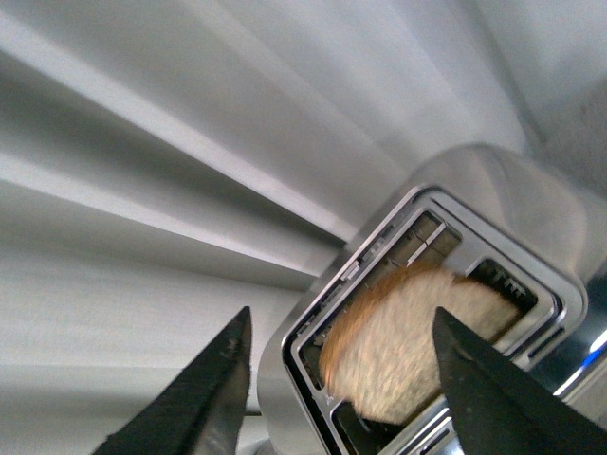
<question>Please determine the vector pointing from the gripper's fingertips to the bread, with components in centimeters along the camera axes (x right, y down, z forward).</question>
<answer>[3.3, 5.2, 10.9]</answer>
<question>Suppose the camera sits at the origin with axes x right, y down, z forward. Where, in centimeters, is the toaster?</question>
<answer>[10.3, -1.1, 21.8]</answer>
